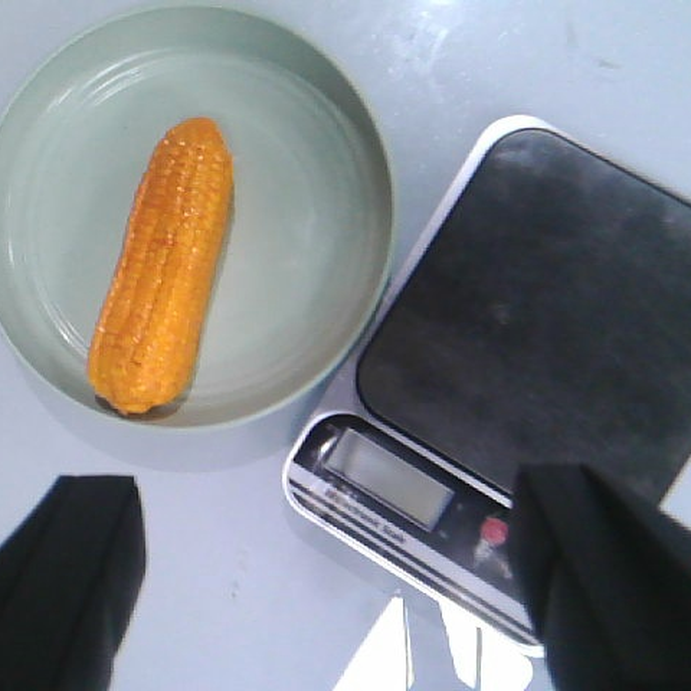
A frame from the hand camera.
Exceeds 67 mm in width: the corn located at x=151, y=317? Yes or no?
no
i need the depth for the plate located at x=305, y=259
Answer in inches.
13.4
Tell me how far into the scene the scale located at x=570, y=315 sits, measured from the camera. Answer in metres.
0.297
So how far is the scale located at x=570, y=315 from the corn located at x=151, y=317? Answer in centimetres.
17.8
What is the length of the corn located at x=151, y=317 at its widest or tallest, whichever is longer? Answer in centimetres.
13.5
